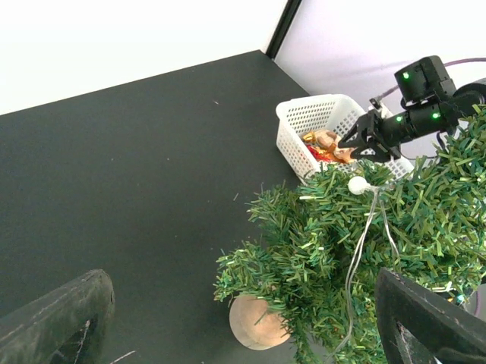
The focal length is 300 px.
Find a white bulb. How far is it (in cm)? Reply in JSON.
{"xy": [358, 185], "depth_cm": 24.8}
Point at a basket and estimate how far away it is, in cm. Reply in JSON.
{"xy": [335, 113], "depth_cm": 79.2}
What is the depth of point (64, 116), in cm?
59.3
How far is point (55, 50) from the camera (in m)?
0.530
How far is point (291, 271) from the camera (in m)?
0.271
